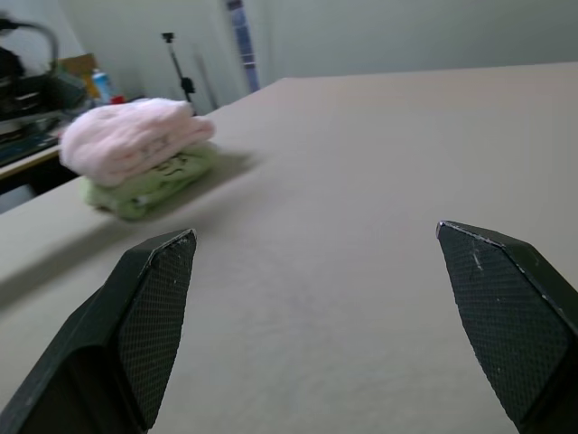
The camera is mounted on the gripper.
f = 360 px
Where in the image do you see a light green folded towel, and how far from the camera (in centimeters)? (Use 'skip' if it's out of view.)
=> (x=153, y=185), 42.5 cm
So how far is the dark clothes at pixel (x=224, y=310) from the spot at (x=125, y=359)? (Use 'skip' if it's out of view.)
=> skip
